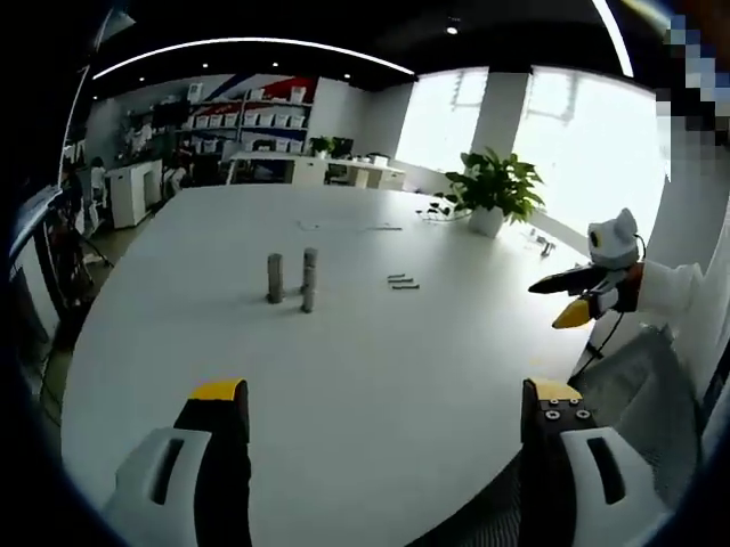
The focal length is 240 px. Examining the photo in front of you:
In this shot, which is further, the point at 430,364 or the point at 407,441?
the point at 430,364

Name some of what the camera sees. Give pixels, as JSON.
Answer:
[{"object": "metal pins", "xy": [275, 278]}]

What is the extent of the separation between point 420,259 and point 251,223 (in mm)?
552

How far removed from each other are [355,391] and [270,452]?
0.396 feet

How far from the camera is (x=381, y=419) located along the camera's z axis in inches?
8.73

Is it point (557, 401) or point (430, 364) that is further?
point (430, 364)

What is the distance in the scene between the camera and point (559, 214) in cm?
189.9

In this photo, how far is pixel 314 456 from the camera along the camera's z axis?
16.5 cm

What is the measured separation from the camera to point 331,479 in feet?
0.485

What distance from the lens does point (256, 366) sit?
23.7 cm

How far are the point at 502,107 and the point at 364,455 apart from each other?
355.2cm

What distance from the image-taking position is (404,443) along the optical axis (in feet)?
0.650

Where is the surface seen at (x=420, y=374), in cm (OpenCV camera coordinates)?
(5.3, 12.8, 29.7)

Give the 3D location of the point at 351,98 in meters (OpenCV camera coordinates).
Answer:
(-0.698, -4.404, 4.646)

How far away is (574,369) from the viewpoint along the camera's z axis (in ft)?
1.182

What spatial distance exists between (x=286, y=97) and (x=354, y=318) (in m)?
6.028

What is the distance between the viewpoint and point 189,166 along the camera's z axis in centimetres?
315.8
